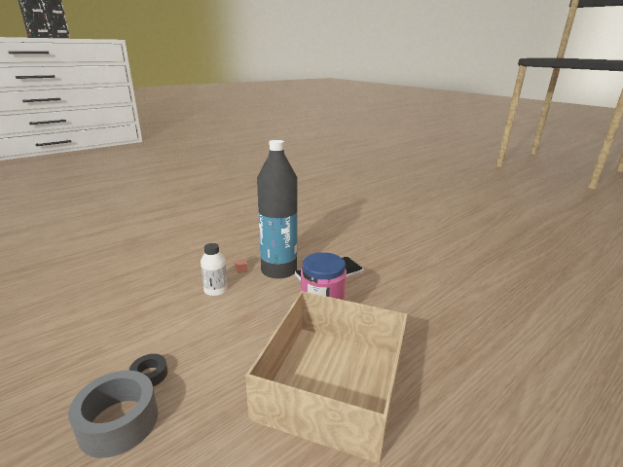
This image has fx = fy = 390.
> Give the depth of the bottle seen at (213, 270) relative to the camera. I need it in millimetres. Roughly is fine. Number only.
813
> Give the depth of the surface at (282, 365) relative to the camera. I need it in millimetres. Roughly is fine. Number only.
657
> Give the depth of the surface at (36, 216) relative to the camera. I need it in millimetres. Roughly is fine. Number only.
1196
> Give the depth of the surface at (384, 199) relative to the camera. I need it in millimetres. Roughly is fine. Number only.
1382
> Give the depth of the surface at (298, 245) relative to the camera. I need it in millimetres. Roughly is fine. Number only.
1056
